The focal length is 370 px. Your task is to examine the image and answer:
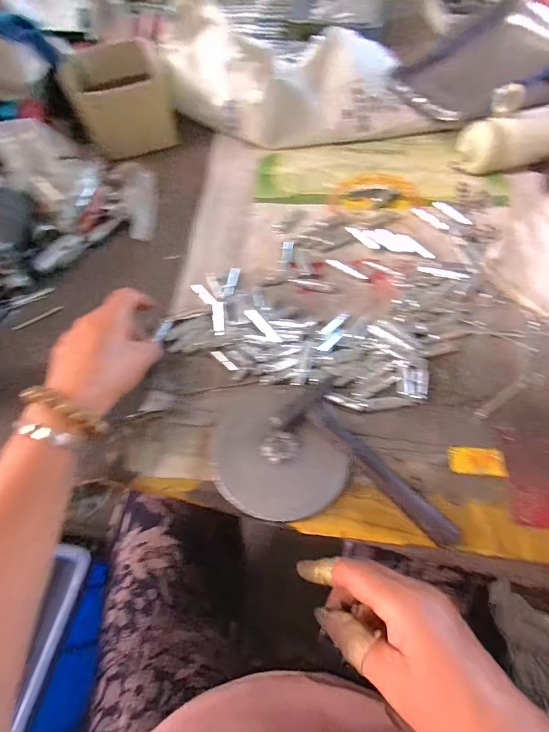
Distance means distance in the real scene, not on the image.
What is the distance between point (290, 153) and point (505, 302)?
0.40 m

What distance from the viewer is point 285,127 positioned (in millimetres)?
595

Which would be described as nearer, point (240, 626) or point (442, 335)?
point (442, 335)

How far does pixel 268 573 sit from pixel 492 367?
1.263 ft

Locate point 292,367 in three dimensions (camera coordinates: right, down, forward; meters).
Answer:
(0.019, 0.002, 0.387)

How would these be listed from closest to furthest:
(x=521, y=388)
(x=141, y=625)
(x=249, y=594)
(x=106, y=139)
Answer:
(x=521, y=388) < (x=141, y=625) < (x=249, y=594) < (x=106, y=139)

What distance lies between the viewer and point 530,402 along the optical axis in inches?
14.65

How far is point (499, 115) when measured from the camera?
1.709 ft

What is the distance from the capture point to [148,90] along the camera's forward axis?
587 millimetres

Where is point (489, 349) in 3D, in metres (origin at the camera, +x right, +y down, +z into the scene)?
(0.232, -0.017, 0.401)

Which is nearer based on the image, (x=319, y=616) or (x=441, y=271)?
(x=319, y=616)

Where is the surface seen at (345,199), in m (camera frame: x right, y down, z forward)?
(0.105, -0.246, 0.549)

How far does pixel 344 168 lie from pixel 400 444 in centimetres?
44.2

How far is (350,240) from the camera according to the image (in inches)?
19.49

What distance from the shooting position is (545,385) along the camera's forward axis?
0.38 metres

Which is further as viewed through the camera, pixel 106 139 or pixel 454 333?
pixel 106 139

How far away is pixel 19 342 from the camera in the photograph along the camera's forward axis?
44.3 cm

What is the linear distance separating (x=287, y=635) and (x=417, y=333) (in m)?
0.41

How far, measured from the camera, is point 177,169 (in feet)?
2.10

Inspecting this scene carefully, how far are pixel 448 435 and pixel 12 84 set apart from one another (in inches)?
30.13

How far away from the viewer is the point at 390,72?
60.1cm

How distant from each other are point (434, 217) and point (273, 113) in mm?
298

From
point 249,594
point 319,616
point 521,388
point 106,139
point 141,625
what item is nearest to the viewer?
point 319,616
